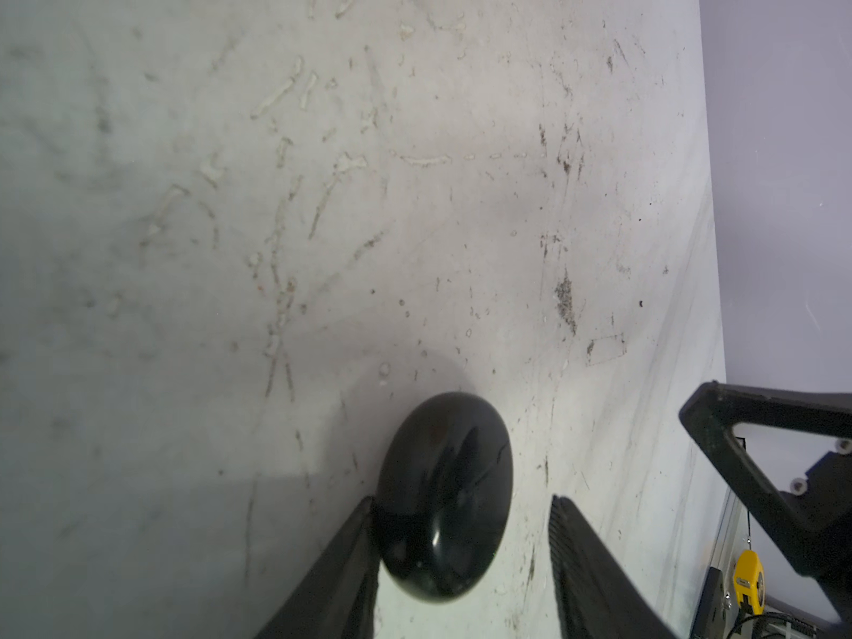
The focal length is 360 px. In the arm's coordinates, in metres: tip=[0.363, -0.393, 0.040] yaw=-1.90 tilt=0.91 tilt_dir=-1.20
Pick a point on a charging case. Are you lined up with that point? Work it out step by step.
Charging case: at (443, 498)
Where the gripper would land if lowered straight down: (466, 522)
Offset right in the image ≈ -0.010 m
Offset up in the image ≈ 0.009 m
Image right, in the arm's axes = (cos(yaw), sin(yaw)) = (cos(-1.90), sin(-1.90)) = (-0.323, -0.946)
Image up, in the arm's axes = (-sin(yaw), cos(yaw)) = (0.946, -0.323)
Move = offset right * image right + offset up * image up = -0.010 * (-0.323, -0.946) + 0.009 * (0.946, -0.323) = (0.012, 0.007) m
Goal = tip + move = (0.363, -0.393) + (0.012, 0.007) = (0.375, -0.386) m
Distance to move = sqrt(0.012^2 + 0.007^2) = 0.014 m
Lined up (within 0.02 m)? 0.014 < 0.02, so yes
